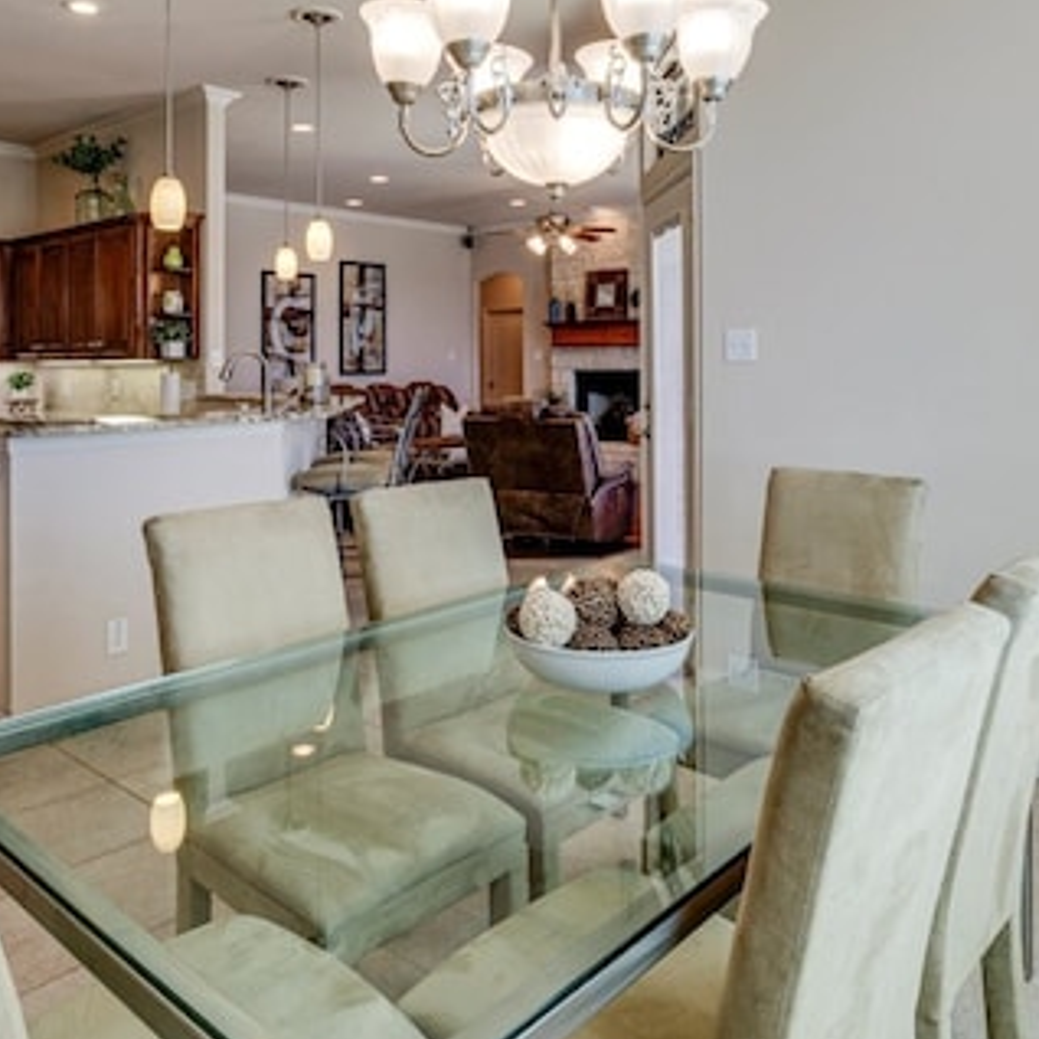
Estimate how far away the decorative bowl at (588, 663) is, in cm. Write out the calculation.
Edges: (508, 644), (693, 646)
Actual size ≈ 34.6 cm
Apparent size = √((693 - 508)² + (646 - 644)²) = 185 px
Focal length ≈ 980 px
Distance from the camera = focal length × actual size / apparent size = 980 × 34.6 / 185 = 183.3 cm
